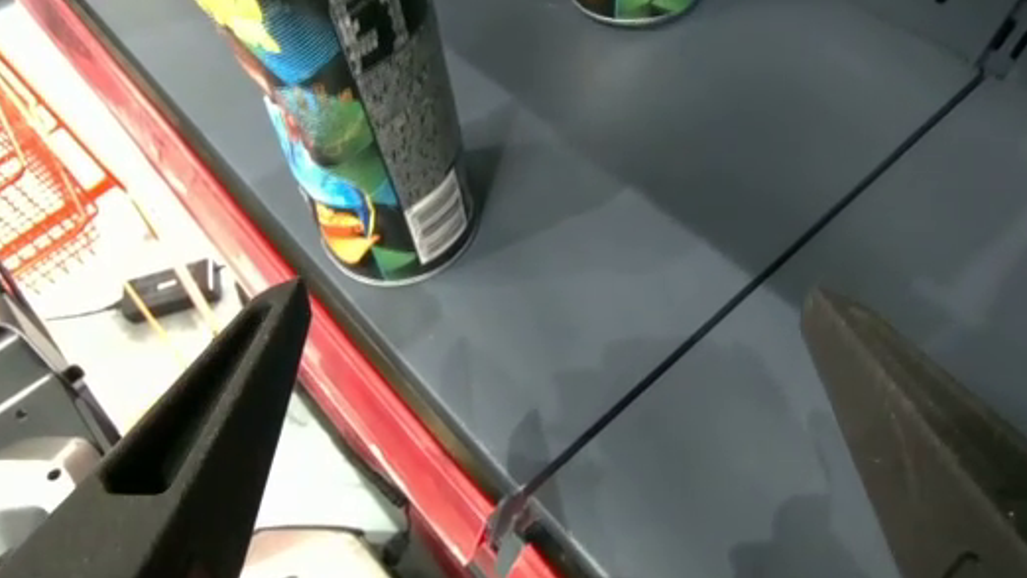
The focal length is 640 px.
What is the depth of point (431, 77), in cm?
19.5
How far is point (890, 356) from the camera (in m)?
0.10
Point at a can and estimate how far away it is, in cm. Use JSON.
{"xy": [331, 28], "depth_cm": 15.8}
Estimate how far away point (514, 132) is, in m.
0.30
